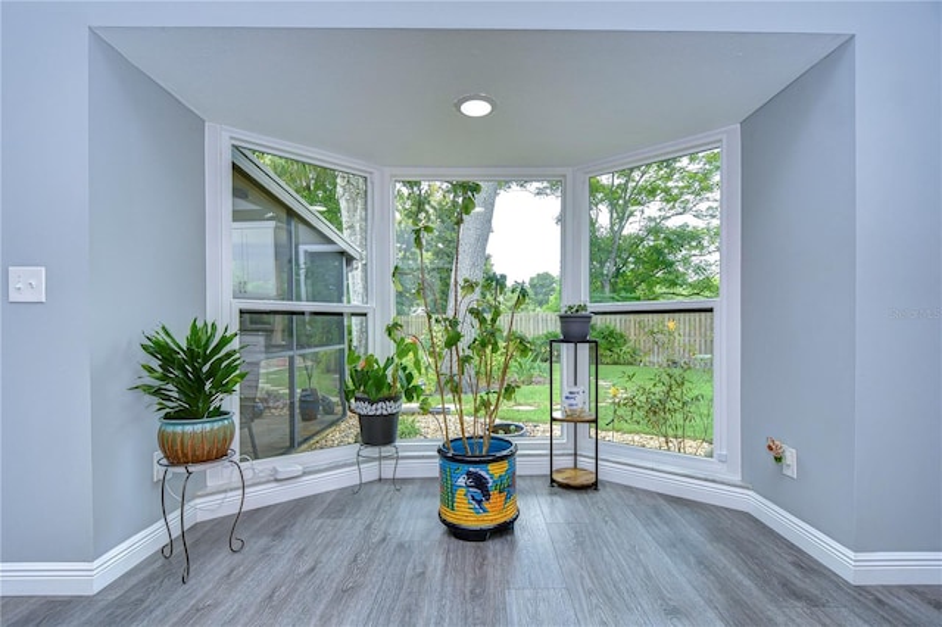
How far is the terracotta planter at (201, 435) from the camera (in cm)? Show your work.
Opposite edges: (157, 444), (234, 435)
Physical span ≈ 30.9 cm
Apparent span = √((234 − 157)² + (444 − 435)²) = 78 px
Focal length ≈ 440 px
Distance from the camera = focal length × physical span / apparent span = 440 × 30.9 / 78 = 174.3 cm
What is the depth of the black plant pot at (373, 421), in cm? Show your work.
Opposite edges: (351, 405), (401, 405)
Physical span ≈ 29.7 cm
Apparent span = 401 − 351 = 50 px
Distance from the camera = focal length × physical span / apparent span = 440 × 29.7 / 50 = 261.4 cm
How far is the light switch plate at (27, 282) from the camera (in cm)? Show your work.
Opposite edges: (8, 284), (46, 284)
Physical span ≈ 14.5 cm
Apparent span = 46 − 8 = 38 px
Distance from the camera = focal length × physical span / apparent span = 440 × 14.5 / 38 = 167.9 cm
